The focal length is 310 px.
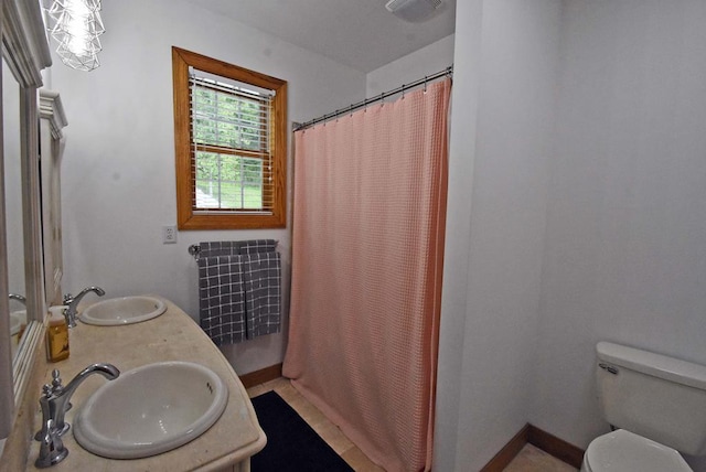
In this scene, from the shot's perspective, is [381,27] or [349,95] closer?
[381,27]

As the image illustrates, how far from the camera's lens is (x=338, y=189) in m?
1.93

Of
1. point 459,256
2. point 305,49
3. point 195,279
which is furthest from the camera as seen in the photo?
point 305,49

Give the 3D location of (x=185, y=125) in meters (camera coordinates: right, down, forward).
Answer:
(-1.02, -0.67, 1.87)

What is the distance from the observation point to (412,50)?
7.81 ft

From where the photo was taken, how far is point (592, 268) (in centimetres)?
160

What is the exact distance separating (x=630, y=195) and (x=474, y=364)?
1.10 m

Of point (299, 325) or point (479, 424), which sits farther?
point (299, 325)

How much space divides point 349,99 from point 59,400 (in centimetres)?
261

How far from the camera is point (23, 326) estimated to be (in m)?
0.75

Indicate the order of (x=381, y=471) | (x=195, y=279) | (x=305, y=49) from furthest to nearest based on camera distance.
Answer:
(x=305, y=49) > (x=195, y=279) > (x=381, y=471)

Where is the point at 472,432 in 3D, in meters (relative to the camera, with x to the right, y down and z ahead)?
(0.55, 0.91, 1.42)

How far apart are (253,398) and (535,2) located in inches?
111

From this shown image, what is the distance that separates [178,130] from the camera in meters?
1.85

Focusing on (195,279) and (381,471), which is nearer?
(381,471)

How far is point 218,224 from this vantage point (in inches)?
80.6

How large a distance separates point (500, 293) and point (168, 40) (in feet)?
7.54

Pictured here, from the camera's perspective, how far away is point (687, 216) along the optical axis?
52.6 inches

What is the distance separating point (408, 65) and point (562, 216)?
1.63 meters

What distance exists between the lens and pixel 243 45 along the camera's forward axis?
6.79ft

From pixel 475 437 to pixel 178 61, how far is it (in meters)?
2.58

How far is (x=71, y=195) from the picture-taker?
1562 millimetres

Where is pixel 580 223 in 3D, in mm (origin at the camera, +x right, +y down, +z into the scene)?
(1199, -67, 1624)
